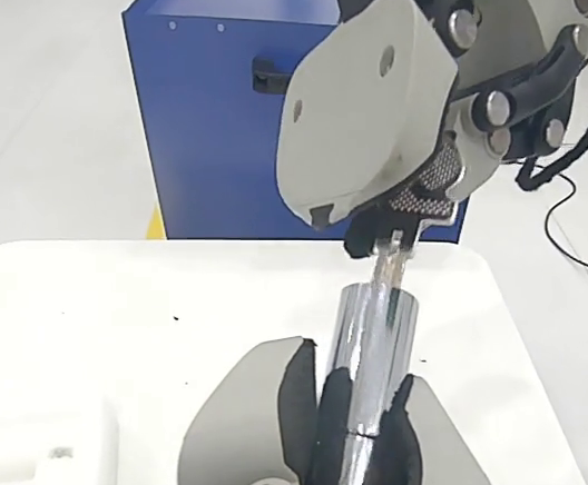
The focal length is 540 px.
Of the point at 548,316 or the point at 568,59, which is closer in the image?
the point at 568,59

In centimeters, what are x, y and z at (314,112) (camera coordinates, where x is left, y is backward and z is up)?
(-0.5, -14.2, 3.1)

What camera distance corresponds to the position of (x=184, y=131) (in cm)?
69.2

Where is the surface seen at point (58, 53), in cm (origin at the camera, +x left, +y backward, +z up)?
(116.4, -305.9, 91.2)

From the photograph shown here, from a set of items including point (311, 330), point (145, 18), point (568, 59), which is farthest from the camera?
point (145, 18)

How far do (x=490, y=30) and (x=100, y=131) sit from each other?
2.36m

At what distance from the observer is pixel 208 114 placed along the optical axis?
67.8 centimetres

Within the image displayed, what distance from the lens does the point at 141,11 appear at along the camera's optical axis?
0.65 meters

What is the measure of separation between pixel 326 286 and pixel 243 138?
0.21 meters

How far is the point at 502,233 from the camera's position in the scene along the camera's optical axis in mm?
1835

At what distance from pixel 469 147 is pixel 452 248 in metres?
0.55

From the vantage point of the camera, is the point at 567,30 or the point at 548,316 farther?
the point at 548,316

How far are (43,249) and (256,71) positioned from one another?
1.025 ft

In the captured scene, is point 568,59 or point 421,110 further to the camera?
point 568,59

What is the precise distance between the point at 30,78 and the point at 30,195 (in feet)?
3.52

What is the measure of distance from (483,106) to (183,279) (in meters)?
0.51

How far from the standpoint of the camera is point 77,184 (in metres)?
2.01

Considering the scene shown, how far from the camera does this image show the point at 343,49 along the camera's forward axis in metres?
0.14

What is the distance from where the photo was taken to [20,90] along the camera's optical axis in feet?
8.81

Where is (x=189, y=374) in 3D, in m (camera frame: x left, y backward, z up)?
(0.098, -0.495, -0.120)

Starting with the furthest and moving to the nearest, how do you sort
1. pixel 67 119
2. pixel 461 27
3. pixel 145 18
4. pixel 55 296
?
1. pixel 67 119
2. pixel 145 18
3. pixel 55 296
4. pixel 461 27

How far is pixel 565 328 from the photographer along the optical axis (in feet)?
4.69

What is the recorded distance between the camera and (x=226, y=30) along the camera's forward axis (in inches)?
24.97
